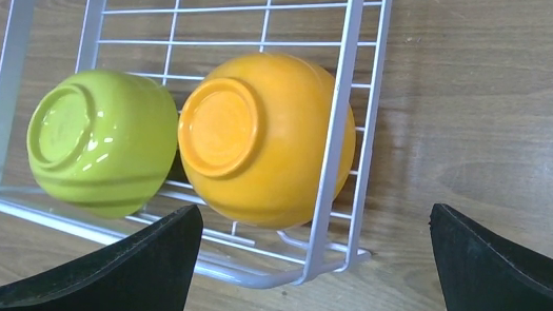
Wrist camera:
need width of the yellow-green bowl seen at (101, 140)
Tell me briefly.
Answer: Around 100 mm across.
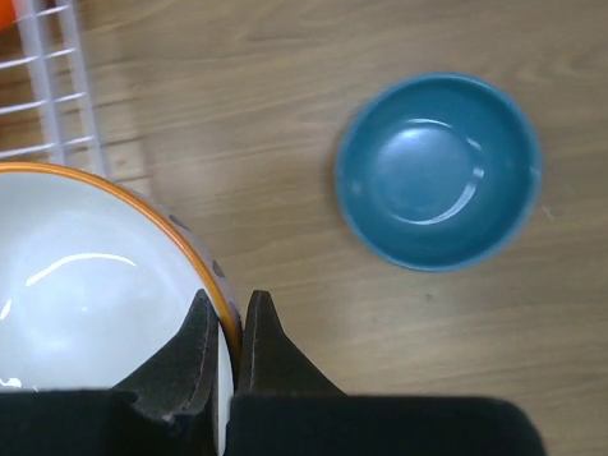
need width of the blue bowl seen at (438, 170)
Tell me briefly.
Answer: Around 115 mm across.
